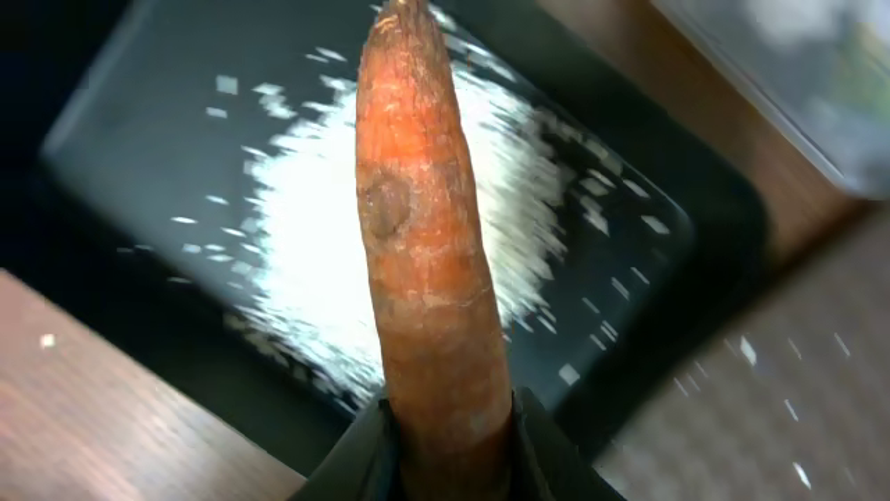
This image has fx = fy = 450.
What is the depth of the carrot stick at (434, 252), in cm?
7.4
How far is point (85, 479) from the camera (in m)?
0.22
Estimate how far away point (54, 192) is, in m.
0.20
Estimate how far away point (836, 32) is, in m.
0.17
